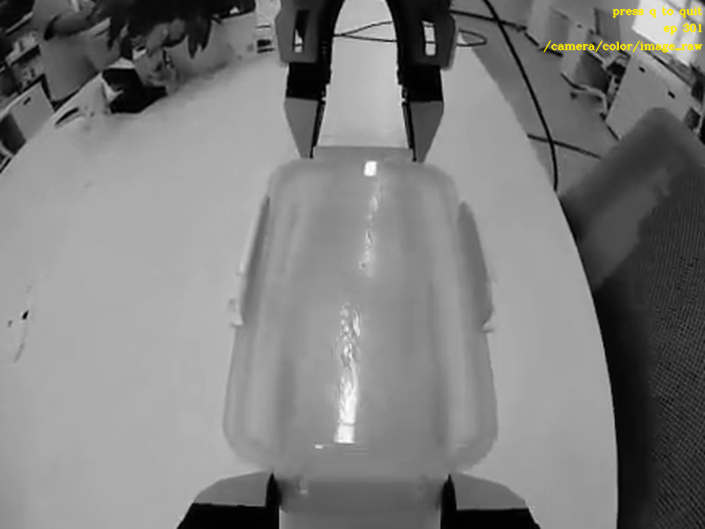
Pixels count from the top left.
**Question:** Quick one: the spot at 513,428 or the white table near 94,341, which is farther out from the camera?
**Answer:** the white table near 94,341

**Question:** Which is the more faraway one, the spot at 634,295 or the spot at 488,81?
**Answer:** the spot at 488,81

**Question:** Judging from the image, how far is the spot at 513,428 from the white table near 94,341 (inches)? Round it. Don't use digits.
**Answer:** fourteen inches

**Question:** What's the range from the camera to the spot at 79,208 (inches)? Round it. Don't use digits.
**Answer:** fourteen inches

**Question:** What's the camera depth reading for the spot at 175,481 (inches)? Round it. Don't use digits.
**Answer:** seven inches

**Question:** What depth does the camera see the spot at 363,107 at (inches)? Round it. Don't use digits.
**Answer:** seventeen inches

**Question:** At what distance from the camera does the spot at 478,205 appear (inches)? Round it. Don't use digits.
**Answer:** twelve inches

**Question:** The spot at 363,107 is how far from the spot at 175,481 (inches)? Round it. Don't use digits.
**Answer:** eighteen inches

